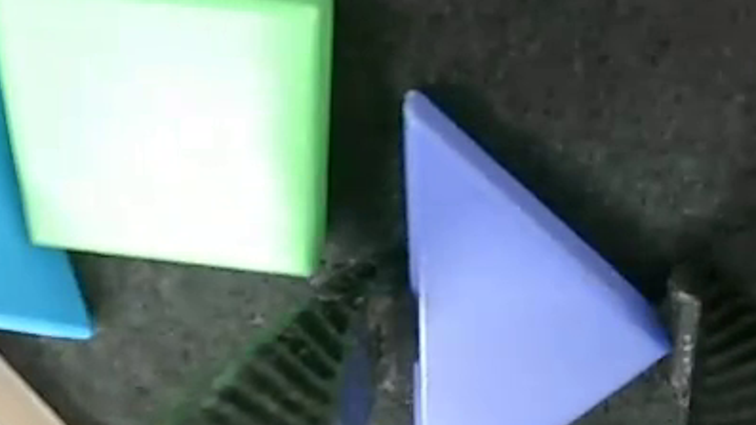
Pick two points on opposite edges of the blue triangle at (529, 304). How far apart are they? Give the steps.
Real size ≈ 2.9 cm
Edge pixels: (420, 308), (644, 300)
Size in the image = √((644 - 420)² + (308 - 300)²) = 224 px
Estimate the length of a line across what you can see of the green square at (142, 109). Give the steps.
Real size ≈ 3.6 cm
Edge pixels: (2, 93), (325, 130)
Size in the image = √((325 - 2)² + (130 - 93)²) = 325 px
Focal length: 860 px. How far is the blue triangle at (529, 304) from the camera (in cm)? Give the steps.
Depth = focal length × real size / size in the image = 860 × 2.9 / 224 = 11.1 cm
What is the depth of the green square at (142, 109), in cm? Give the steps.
Depth = focal length × real size / size in the image = 860 × 3.6 / 325 = 9.5 cm
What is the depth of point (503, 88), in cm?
10.1
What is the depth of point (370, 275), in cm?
11.2
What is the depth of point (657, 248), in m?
0.112
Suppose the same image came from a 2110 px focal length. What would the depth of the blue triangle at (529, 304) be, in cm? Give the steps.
Depth = focal length × real size / size in the image = 2110 × 2.9 / 224 = 27.3 cm
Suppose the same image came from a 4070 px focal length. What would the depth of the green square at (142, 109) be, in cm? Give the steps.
Depth = focal length × real size / size in the image = 4070 × 3.6 / 325 = 45.1 cm
